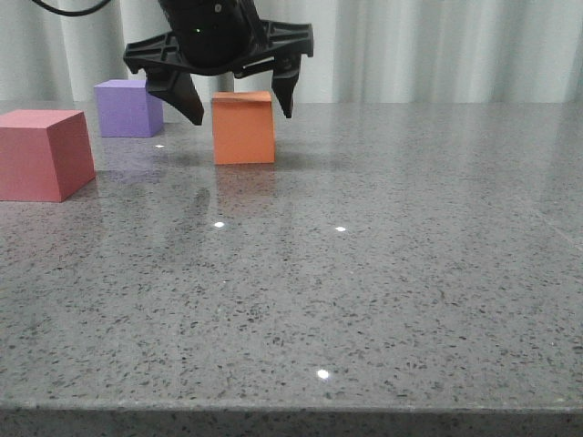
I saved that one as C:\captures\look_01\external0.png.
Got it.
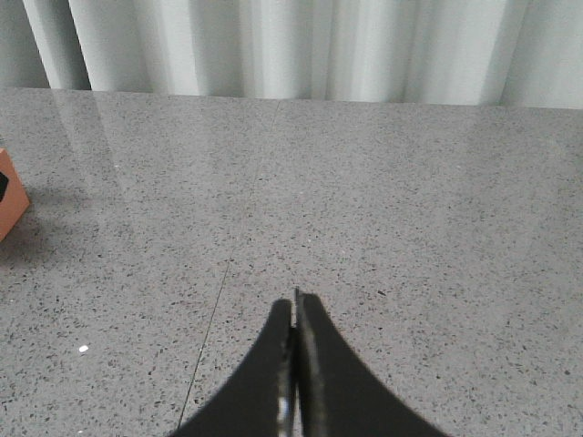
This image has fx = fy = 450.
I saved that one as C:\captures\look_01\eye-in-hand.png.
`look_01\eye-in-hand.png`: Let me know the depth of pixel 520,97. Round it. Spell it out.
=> sixty-five centimetres
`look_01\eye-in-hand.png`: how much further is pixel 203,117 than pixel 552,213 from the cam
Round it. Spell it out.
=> sixteen centimetres
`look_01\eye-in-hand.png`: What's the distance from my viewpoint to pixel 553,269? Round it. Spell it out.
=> thirty-seven centimetres
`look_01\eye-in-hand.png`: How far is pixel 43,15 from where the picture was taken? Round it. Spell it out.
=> sixty-one centimetres
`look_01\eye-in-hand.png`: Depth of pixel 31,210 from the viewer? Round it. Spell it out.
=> forty-three centimetres
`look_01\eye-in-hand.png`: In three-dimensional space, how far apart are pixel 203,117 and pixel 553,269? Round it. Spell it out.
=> forty-three centimetres
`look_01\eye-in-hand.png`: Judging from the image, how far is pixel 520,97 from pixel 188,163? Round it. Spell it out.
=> forty-eight centimetres
